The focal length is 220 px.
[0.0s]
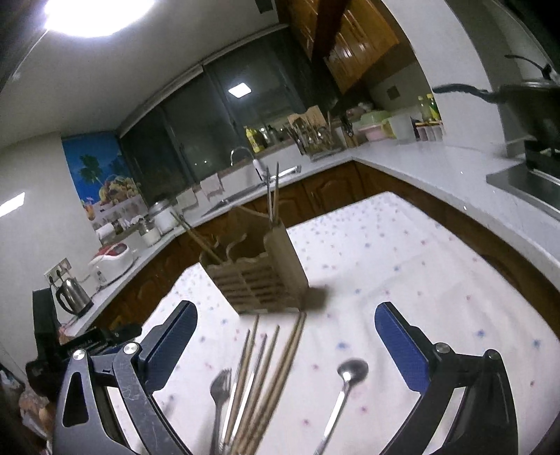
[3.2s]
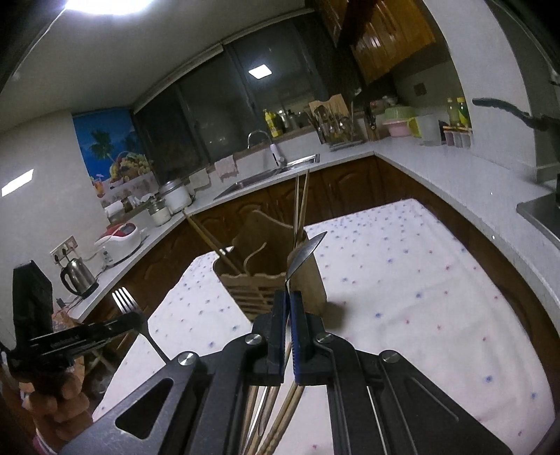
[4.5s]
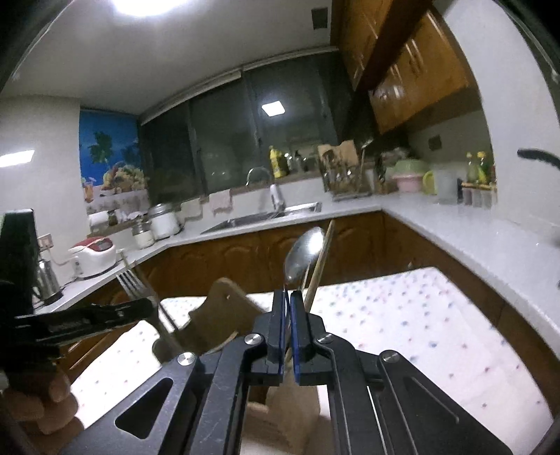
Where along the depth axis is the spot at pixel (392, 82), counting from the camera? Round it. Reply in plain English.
0.91 metres or so.
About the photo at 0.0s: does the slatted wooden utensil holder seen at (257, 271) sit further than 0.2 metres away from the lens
yep
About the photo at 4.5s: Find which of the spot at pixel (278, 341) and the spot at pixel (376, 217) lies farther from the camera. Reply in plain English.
The spot at pixel (376, 217), I'd say.
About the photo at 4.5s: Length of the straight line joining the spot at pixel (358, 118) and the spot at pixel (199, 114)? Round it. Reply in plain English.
Estimated: 1.53 metres.
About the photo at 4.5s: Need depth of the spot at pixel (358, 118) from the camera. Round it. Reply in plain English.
Somewhere near 1.56 metres.
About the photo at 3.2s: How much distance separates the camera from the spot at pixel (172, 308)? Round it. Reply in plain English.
It's about 0.51 metres away.
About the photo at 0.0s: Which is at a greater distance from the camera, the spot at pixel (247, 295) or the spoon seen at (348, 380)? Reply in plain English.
The spot at pixel (247, 295), by depth.
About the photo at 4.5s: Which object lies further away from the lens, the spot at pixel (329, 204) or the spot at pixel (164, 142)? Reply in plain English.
That would be the spot at pixel (164, 142).
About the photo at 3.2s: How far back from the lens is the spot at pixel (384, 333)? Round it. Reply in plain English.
About 0.25 metres from the camera.
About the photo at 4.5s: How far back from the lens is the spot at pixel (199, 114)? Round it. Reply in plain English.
The camera is 1.79 metres from the spot at pixel (199, 114).
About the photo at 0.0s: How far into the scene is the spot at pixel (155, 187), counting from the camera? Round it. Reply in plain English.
About 2.11 metres from the camera.
